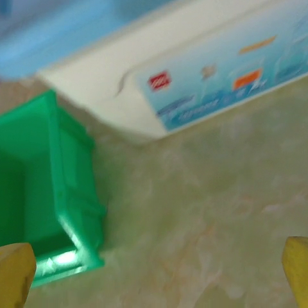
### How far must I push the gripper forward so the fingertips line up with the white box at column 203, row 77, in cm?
14.0 cm.

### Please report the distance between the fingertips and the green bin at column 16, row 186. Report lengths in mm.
278 mm.

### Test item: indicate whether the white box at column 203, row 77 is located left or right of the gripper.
Right.

